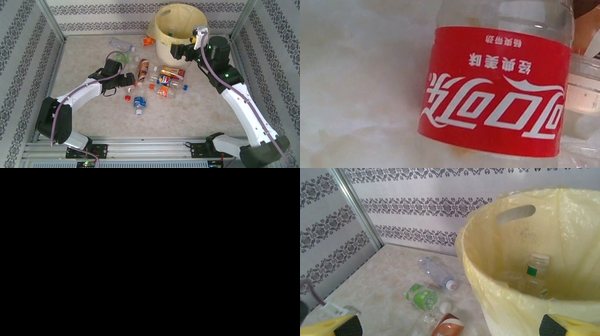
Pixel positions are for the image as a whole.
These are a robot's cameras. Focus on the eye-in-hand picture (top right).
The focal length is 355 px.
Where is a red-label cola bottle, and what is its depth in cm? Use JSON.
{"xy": [498, 92], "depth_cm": 13.1}
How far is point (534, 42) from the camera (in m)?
0.14
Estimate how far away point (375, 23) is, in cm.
17.4
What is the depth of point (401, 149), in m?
0.18
